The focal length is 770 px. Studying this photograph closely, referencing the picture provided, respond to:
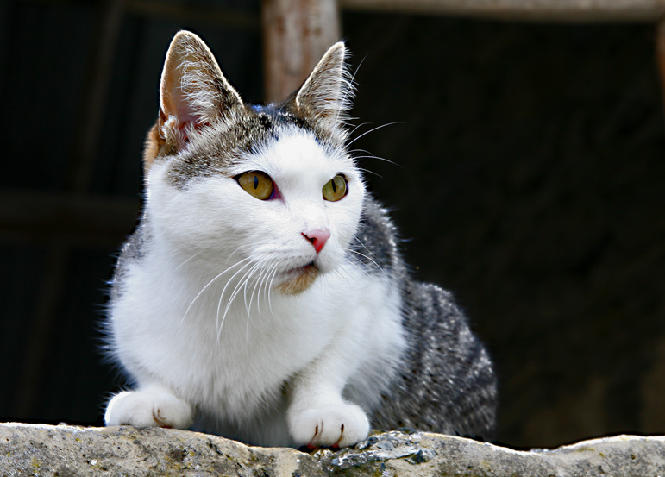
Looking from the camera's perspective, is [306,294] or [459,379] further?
[459,379]

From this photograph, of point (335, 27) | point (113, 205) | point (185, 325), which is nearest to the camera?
point (185, 325)

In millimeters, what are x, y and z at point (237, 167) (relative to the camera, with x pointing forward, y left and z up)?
(1632, 198, 148)

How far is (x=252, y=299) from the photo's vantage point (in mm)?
1600

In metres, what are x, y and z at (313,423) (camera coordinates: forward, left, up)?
(1.60, 0.04, -0.38)

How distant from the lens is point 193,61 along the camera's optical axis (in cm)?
168

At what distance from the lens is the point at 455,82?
5.98m

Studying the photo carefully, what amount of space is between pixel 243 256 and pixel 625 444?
3.10ft

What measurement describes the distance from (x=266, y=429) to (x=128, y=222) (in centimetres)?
488

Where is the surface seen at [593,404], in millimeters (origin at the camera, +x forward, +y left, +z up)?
(5632, -1933, -1232)

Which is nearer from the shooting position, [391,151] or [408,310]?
[408,310]

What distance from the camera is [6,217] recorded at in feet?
20.4

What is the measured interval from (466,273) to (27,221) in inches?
139

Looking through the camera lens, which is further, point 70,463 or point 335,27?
point 335,27

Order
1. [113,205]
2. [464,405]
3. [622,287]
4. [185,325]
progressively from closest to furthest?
[185,325] → [464,405] → [622,287] → [113,205]

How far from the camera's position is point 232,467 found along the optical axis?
149 centimetres

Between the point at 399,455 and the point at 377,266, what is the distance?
0.50m

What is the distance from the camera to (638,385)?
537cm

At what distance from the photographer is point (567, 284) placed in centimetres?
577

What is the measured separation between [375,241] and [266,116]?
44 cm

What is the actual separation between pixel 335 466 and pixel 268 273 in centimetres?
41

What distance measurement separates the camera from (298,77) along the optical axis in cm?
312

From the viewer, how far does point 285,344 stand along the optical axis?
5.64ft
